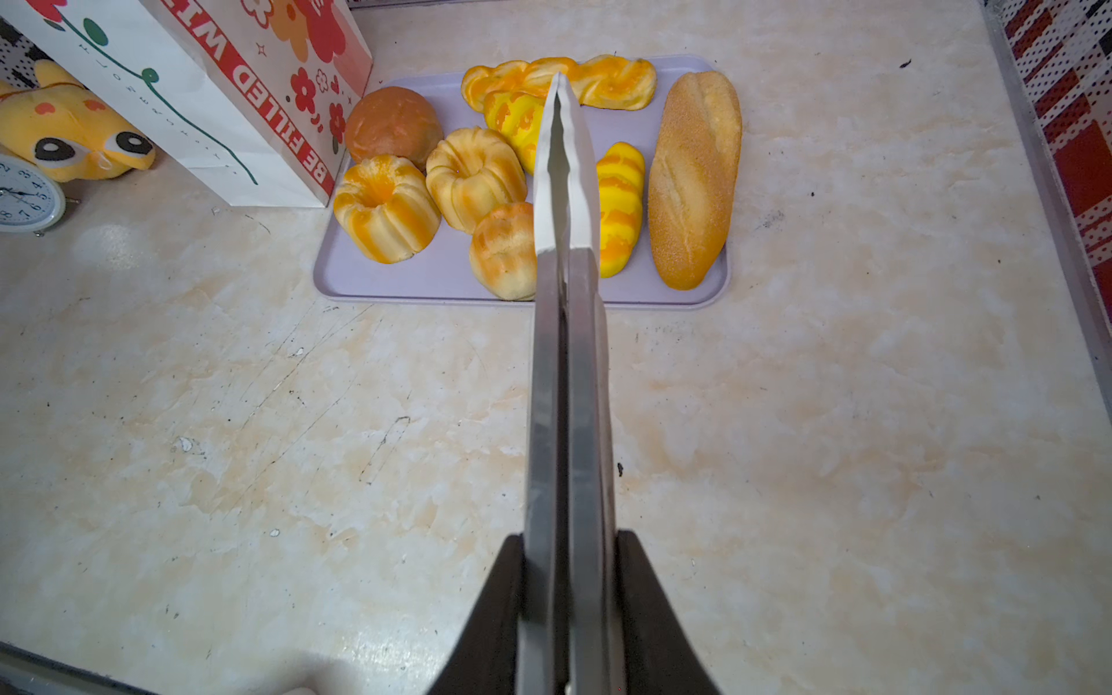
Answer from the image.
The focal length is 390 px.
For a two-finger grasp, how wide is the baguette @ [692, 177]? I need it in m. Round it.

The breadth of the baguette @ [692, 177] is about 0.07 m.

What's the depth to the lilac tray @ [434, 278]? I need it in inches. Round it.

The camera sees the lilac tray @ [434, 278] at a depth of 14 in.

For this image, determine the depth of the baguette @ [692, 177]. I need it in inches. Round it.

The depth of the baguette @ [692, 177] is 12 in.

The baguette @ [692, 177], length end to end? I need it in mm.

Based on the photo, the length of the baguette @ [692, 177] is estimated at 190 mm.

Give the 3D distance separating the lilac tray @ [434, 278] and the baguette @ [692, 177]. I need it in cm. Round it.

The straight-line distance between the lilac tray @ [434, 278] and the baguette @ [692, 177] is 24 cm.

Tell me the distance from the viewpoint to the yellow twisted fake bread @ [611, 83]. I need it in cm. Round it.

Relative to the camera, the yellow twisted fake bread @ [611, 83] sits at a depth of 38 cm.

